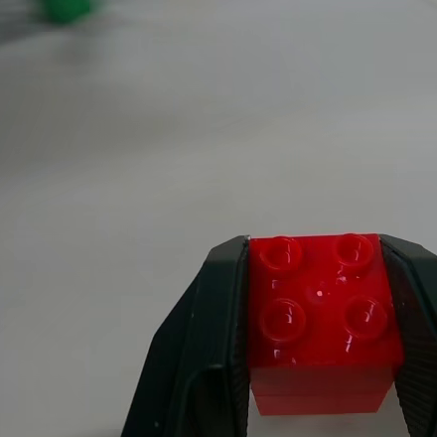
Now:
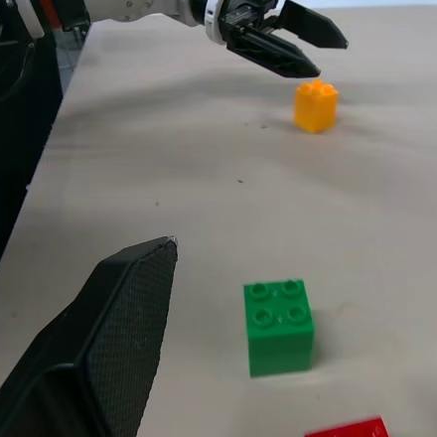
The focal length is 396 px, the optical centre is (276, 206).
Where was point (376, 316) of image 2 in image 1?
[241, 104]
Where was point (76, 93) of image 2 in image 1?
out of view
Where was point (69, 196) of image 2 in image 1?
out of view
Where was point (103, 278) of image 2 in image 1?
on the gripper
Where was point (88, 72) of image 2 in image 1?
out of view
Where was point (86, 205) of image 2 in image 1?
out of view
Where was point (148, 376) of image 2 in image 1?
on the gripper
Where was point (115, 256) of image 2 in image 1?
on the gripper
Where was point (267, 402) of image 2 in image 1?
[113, 188]
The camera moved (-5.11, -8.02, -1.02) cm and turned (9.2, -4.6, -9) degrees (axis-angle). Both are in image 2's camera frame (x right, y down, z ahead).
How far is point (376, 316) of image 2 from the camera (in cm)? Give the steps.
Same point in image 1: (241, 104)
Lens distortion: small
With the camera's turn undone = (241, 104) rotated by (-9.2, 4.6, 9) degrees = (284, 168)
Disparity in y = 168 - 316 = -148 px
Pixels from centre = 168 - 206 = -38 px
Depth = (focal length * move down - pixels from centre * move ahead) / disparity = (396 * (-8.02) - (-38) * (-1.02)) / (-148) = (-3175.92 - 38.76) / (-148) = -3214.68 / (-148) = 21.7 cm
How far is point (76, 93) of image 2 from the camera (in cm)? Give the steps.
Same point in image 1: out of view, so can't triangulate
Estimated depth: about 42.3 cm
